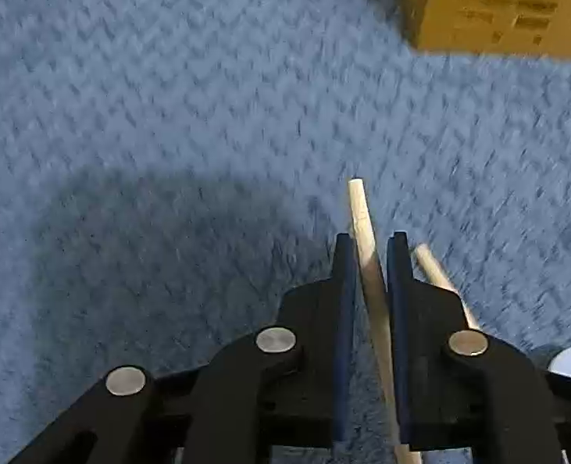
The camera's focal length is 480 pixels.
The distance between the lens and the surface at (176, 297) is 16.6 centimetres.
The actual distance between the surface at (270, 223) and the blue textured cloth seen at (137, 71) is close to 9.9 centimetres.
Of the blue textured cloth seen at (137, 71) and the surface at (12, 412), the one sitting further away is the blue textured cloth seen at (137, 71).
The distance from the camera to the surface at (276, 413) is 7.1 centimetres.
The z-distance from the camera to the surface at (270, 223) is 17.6 centimetres.
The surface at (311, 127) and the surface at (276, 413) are 14.1 centimetres apart.
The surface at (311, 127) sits 19.2 centimetres from the camera.
